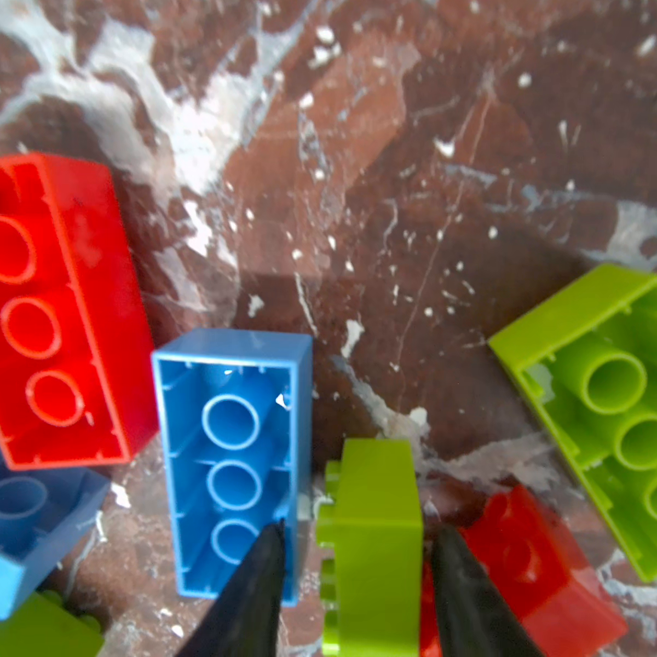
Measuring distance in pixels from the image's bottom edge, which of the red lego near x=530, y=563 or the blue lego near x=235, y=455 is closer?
the red lego

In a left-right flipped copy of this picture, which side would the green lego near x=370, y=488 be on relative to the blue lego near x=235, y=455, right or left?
left

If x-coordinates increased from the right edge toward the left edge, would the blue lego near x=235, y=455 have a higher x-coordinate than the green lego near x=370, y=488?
yes

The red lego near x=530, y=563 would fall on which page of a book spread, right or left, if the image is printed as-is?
right

